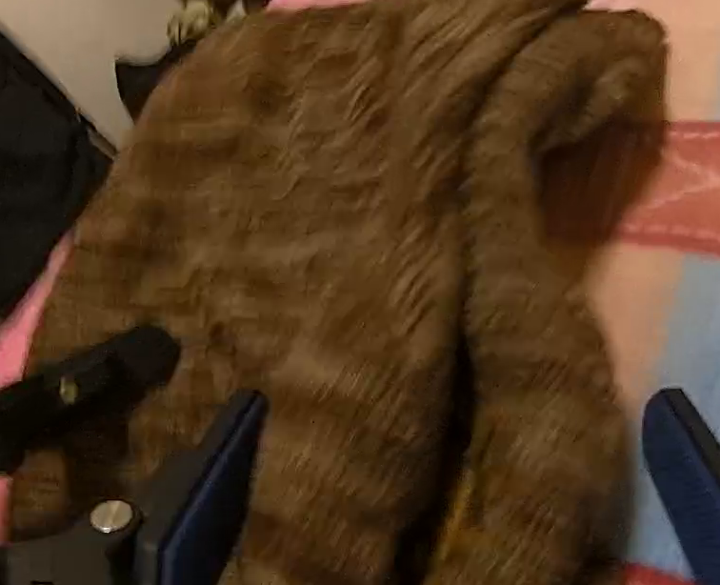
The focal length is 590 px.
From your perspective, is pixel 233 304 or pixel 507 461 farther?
pixel 233 304

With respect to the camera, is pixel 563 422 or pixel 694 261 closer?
pixel 563 422

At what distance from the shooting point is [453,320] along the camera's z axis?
0.356 feet

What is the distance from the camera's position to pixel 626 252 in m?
0.133

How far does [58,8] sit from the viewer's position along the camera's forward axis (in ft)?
4.532

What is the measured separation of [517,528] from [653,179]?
0.100m

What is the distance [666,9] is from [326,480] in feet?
0.609

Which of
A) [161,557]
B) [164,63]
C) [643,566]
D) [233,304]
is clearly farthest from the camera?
[164,63]

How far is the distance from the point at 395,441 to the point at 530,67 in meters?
0.089

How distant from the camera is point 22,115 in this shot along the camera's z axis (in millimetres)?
1238

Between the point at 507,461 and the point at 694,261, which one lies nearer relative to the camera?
the point at 507,461

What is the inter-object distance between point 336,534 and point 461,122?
88 millimetres

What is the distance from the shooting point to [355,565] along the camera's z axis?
9.4cm

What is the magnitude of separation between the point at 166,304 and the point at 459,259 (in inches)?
3.79

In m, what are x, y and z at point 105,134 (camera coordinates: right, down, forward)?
(-0.776, -0.448, 1.583)

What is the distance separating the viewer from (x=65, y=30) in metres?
1.415

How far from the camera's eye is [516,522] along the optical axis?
0.292 ft

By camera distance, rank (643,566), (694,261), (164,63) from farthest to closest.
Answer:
(164,63), (694,261), (643,566)

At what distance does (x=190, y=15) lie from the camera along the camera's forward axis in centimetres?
155.8

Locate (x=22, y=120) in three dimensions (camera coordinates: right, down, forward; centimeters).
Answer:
(-86.3, -40.0, 123.9)

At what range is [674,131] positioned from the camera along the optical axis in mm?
141

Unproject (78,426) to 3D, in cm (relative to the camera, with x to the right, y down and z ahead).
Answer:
(-8.2, 3.9, 15.2)

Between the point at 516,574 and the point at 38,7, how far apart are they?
1791mm
